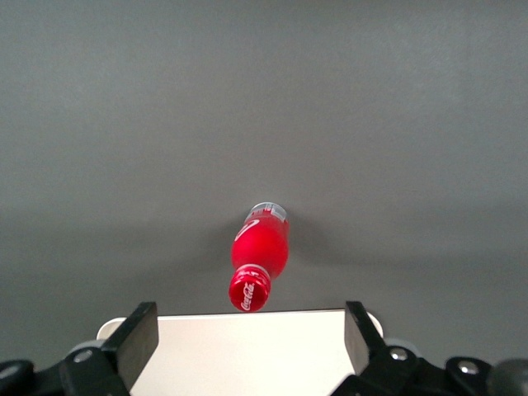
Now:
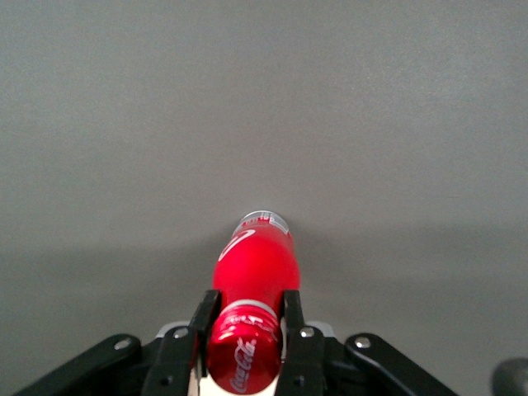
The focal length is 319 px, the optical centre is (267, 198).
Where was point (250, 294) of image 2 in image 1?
[253, 261]
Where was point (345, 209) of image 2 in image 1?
[332, 201]
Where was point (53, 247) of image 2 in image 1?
[116, 227]
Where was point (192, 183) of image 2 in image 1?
[216, 181]
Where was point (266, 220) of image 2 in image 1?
[269, 211]
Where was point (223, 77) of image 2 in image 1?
[238, 101]
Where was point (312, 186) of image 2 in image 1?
[306, 184]
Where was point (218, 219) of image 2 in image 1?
[235, 208]
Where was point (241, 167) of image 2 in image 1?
[252, 169]
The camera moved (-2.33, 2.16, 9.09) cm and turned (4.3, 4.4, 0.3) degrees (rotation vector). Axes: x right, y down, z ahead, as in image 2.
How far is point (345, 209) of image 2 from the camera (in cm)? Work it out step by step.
In image 1: (332, 201)
Lens distortion: small
Without the rotation = (332, 201) rotated by (-4.3, -4.4, -0.3) degrees = (307, 225)
Shift in x = 307 - 345 = -38 px
Pixels from centre = 307 - 267 = 40 px
Depth = (focal length * move right - pixels from centre * move ahead) / shift = (319 * (-2.33) - 40 * 9.09) / (-38) = (-743.27 - 363.6) / (-38) = -1106.87 / (-38) = 29.1 cm
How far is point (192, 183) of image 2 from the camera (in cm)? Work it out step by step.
In image 1: (216, 181)
Lens distortion: small
Without the rotation = (216, 181) rotated by (-4.3, -4.4, -0.3) degrees = (191, 205)
Shift in y = 205 - 183 = 22 px
Pixels from centre = 205 - 198 = 7 px
Depth = (focal length * move down - pixels from centre * move ahead) / shift = (319 * 2.16 - 7 * 9.09) / 22 = (689.04 - 63.63) / 22 = 625.41 / 22 = 28.4 cm
